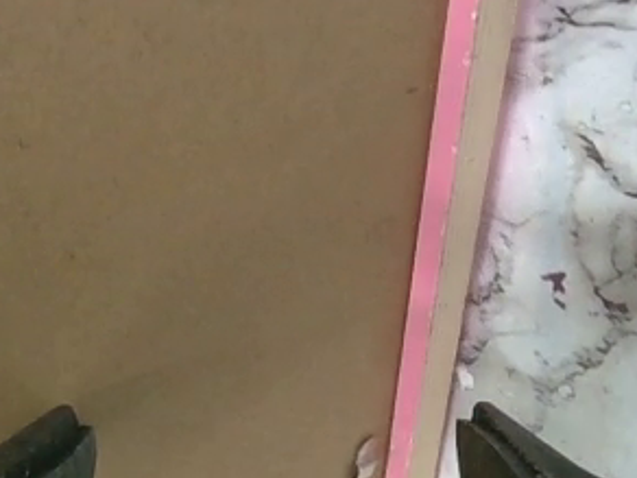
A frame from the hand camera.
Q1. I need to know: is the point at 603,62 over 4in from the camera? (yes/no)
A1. yes

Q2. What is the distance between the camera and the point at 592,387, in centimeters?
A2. Depth: 20.5cm.

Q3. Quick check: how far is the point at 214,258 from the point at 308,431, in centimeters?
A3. My estimate is 5.9cm.

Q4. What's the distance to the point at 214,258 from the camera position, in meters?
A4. Roughly 0.154m from the viewpoint.

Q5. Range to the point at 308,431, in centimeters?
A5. Roughly 19.4cm.

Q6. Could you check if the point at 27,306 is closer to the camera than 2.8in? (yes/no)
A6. no

